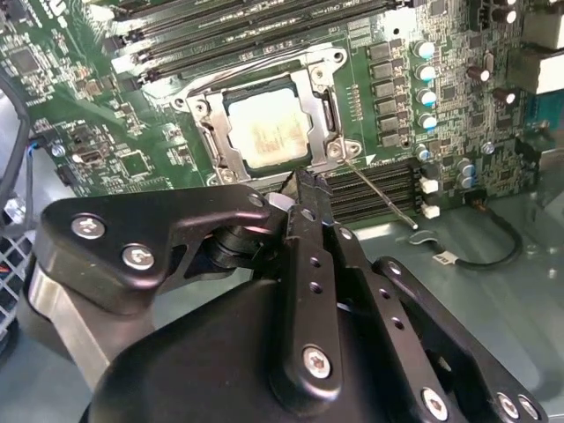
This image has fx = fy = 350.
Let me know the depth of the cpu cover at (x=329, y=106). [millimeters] 201
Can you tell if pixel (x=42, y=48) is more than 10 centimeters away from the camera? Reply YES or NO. YES
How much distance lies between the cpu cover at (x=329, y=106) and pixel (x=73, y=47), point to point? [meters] 0.144
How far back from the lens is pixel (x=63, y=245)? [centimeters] 6.4
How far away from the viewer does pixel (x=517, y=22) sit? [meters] 0.180
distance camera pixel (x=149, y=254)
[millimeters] 71
